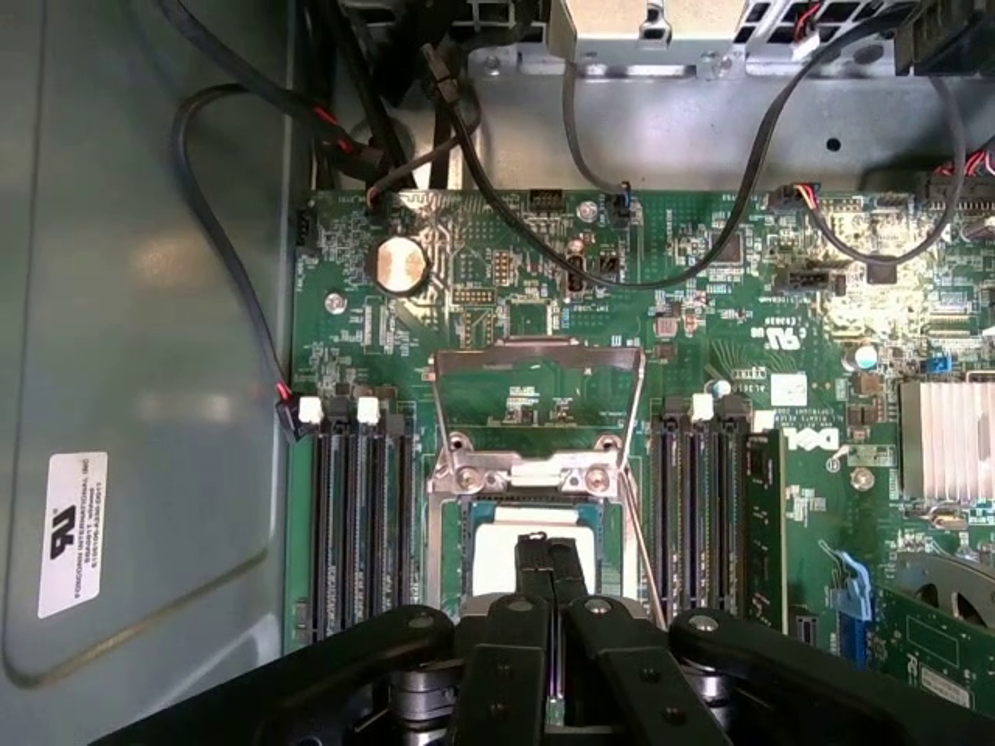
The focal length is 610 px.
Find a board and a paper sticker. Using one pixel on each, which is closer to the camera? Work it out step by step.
Board: pixel (748, 333), depth ≈ 22.7 cm
Paper sticker: pixel (78, 474), depth ≈ 12.1 cm
Compare the depths: 12.1 < 22.7
Closer: paper sticker
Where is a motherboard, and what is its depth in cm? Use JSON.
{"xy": [779, 477], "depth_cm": 19.3}
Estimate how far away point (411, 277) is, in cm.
22.7
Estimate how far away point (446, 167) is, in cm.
25.1
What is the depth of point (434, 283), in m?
0.23
